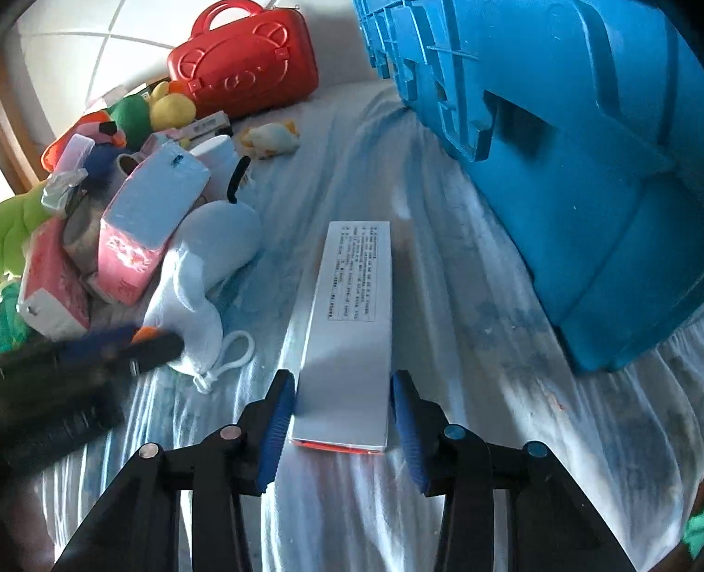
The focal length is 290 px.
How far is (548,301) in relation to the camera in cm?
13.3

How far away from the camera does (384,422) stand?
10.2 cm

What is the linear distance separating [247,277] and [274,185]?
12.8cm

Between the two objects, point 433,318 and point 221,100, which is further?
point 221,100

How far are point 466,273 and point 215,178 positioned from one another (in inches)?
7.57

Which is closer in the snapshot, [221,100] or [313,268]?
[313,268]

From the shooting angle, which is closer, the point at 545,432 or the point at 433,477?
the point at 433,477

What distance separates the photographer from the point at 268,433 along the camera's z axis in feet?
0.244

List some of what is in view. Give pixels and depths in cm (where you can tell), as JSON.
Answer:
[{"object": "red case", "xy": [251, 60]}, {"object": "blue container", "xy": [581, 172]}, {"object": "flat white box", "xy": [349, 320], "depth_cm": 13.0}, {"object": "pale sheet", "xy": [465, 357], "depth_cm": 13.2}]

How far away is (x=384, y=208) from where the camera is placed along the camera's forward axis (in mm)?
215

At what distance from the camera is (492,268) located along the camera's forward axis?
16.4 cm

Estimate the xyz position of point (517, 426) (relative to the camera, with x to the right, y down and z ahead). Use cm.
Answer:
(7.8, 6.5, 10.6)

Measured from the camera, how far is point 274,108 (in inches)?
19.86

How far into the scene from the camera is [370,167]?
0.861 feet

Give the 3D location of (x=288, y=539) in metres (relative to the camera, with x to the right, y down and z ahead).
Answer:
(-0.029, 0.116, 0.090)

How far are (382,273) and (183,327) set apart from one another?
108 mm

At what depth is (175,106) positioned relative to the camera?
34.6 centimetres

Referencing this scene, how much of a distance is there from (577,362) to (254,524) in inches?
7.18
